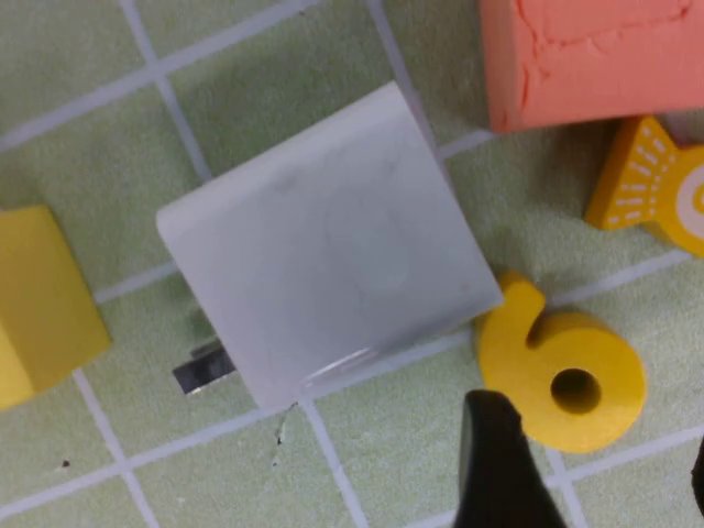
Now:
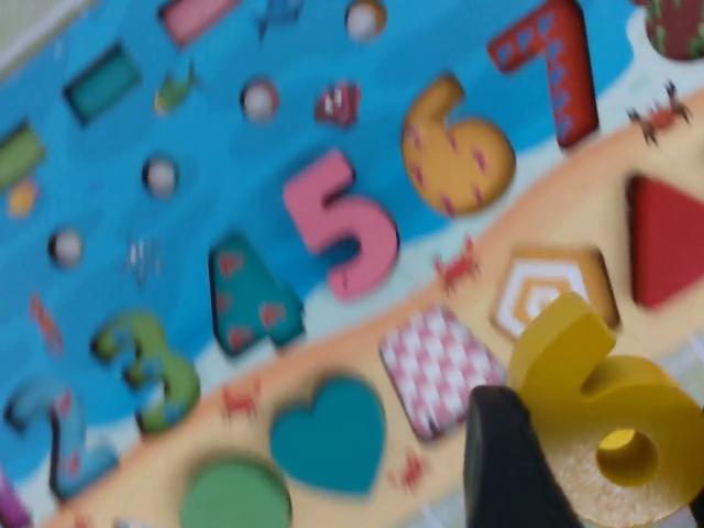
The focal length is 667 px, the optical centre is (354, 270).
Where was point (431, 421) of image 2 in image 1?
out of view
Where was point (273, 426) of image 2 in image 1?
out of view
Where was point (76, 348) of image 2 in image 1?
out of view
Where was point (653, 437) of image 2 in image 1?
moved
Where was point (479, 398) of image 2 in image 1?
on the gripper
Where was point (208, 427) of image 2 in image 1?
out of view
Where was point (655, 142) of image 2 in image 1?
out of view
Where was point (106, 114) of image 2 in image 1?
out of view
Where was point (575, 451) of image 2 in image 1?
moved
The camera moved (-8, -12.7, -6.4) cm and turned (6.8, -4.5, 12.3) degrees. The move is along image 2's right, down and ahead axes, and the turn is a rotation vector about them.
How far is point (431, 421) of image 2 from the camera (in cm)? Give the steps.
Match in image 1: out of view, so can't triangulate
Depth by eye ~ 21.0 cm
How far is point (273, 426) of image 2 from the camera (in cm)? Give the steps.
Match in image 1: out of view, so can't triangulate
Depth by eye ~ 21.4 cm
